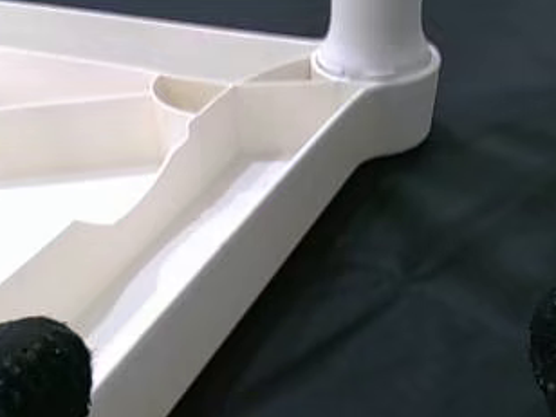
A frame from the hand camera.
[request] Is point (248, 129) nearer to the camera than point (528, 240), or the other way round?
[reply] point (528, 240)
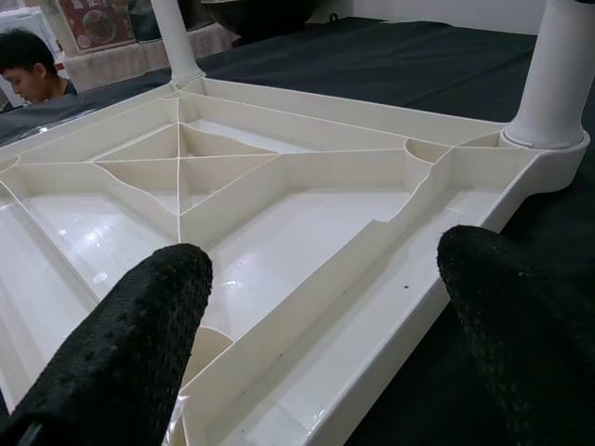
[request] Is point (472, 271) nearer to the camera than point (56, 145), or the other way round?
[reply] point (472, 271)
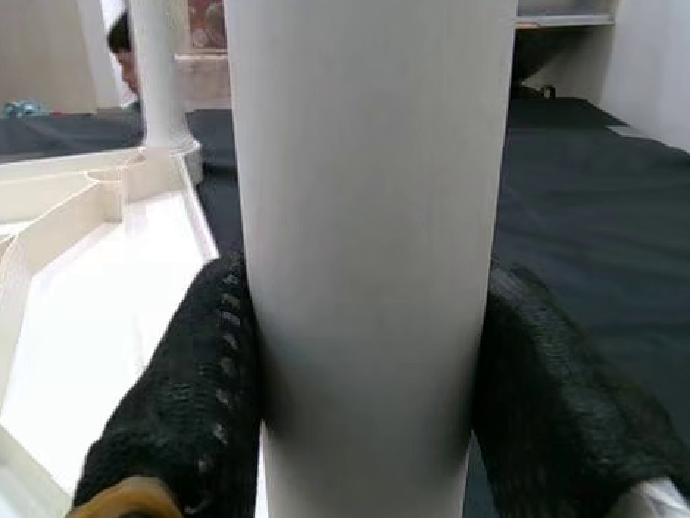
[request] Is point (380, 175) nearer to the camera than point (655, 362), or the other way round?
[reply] point (380, 175)
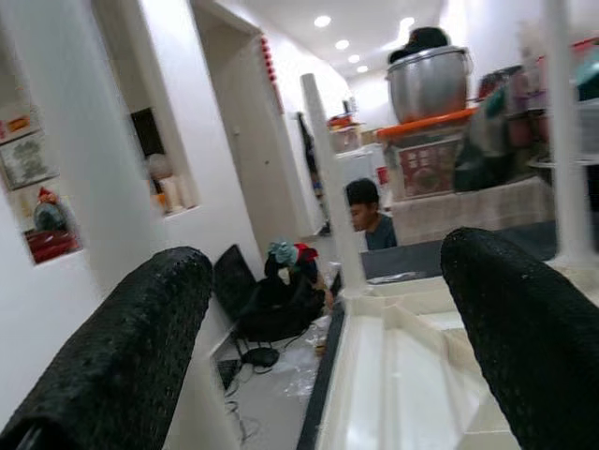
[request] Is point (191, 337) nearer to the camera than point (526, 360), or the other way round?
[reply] point (526, 360)
